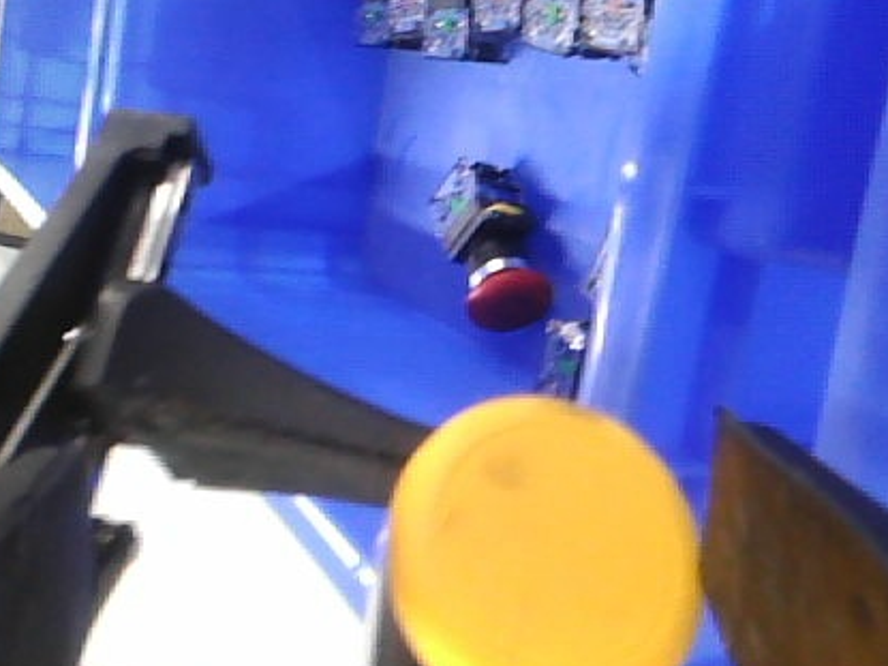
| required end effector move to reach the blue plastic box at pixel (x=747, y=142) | Right by 0.066 meters, up by 0.018 meters and forward by 0.086 meters. |
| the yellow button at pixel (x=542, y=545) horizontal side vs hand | Right. |
